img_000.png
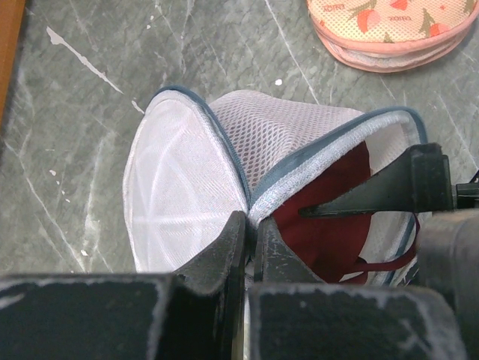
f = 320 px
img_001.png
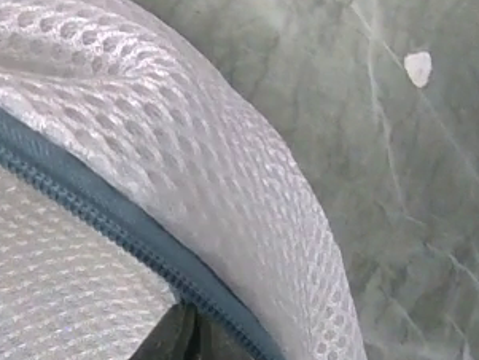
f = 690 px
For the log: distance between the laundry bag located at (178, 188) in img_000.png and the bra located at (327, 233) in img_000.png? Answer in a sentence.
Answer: That's roughly 0.112 metres.
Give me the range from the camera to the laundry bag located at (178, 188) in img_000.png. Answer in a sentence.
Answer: I'd say 0.187 metres.
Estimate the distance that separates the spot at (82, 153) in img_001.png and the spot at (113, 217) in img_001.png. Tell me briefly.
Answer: roughly 0.014 metres
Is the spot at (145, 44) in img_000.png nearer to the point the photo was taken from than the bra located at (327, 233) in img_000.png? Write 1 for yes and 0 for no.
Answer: 0
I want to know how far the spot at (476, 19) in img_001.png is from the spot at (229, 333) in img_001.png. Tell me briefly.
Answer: About 0.139 metres, straight-line.
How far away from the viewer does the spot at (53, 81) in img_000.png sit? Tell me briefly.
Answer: Around 0.336 metres.
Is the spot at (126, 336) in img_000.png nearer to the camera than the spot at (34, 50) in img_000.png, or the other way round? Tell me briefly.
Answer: Should be the spot at (126, 336) in img_000.png.
